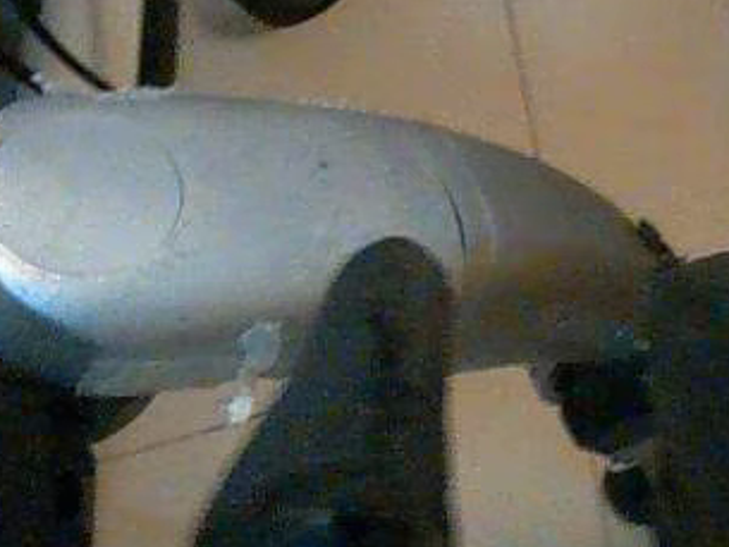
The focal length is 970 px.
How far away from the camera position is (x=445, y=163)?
323 millimetres

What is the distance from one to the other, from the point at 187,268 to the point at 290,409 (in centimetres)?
18.3

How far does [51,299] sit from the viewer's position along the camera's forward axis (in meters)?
0.239

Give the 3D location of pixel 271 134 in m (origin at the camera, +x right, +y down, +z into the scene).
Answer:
(-0.026, -0.039, 0.280)

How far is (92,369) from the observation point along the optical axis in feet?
0.830

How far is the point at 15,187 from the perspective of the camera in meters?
0.242

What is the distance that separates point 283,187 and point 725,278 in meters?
0.196

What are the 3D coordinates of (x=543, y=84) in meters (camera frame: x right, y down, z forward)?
(0.192, -0.200, 1.018)

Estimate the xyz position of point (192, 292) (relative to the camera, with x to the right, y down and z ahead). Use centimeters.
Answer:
(-4.3, 0.5, 25.4)

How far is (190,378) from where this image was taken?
0.885 feet

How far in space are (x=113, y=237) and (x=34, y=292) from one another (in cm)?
2.2

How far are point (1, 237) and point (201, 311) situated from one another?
50 millimetres

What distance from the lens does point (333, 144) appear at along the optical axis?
0.292m

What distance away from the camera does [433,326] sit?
87mm

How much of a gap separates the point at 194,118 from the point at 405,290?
0.193 metres

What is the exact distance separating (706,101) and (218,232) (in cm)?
74.2

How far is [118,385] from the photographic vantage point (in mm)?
261

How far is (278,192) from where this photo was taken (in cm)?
27.1
